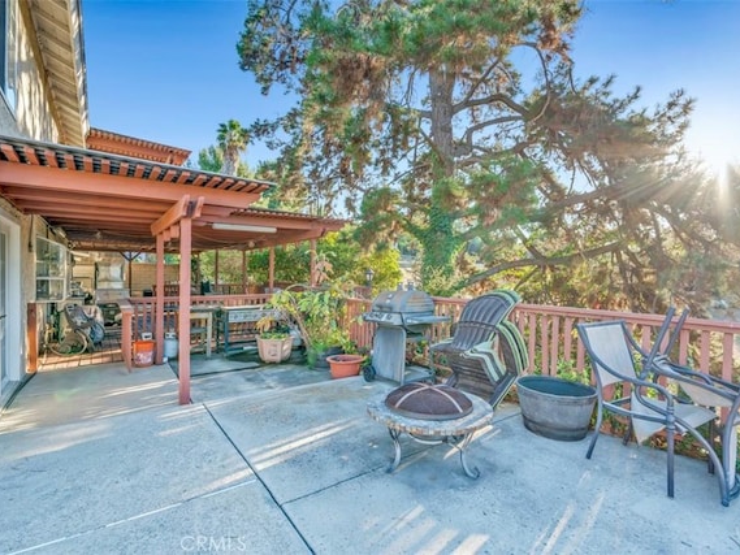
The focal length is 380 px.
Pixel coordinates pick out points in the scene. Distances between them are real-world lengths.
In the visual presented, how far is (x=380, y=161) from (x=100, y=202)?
7444 millimetres

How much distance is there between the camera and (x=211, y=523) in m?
2.21

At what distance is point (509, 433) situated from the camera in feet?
11.3

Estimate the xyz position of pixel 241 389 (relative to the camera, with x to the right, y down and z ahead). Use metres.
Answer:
(-1.72, 1.50, 5.04)

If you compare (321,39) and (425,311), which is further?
(321,39)

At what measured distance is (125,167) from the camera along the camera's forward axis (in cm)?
381

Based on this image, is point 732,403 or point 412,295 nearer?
point 732,403

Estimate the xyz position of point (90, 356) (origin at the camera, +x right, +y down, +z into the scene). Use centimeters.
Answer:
(-531, 151, 715)

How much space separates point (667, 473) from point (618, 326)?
1142 mm

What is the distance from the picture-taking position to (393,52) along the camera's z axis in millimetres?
6973

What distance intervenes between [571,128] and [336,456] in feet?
28.3

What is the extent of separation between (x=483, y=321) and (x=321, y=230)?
17.6 feet

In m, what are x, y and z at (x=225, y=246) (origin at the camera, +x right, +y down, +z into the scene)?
(-4.86, -1.05, 12.68)

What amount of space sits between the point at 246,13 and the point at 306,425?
10079 millimetres

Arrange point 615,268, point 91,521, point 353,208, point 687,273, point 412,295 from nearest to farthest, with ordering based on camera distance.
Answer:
point 91,521 < point 412,295 < point 687,273 < point 615,268 < point 353,208

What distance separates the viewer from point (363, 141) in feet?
28.9

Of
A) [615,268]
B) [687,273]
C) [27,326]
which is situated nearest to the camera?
[27,326]

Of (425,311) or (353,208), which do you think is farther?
(353,208)

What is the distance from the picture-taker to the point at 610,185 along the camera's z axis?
8.67 m

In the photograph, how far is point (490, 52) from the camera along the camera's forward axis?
6867 mm

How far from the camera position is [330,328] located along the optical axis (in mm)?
6374

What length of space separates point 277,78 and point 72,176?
7706mm

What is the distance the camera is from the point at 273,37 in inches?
377
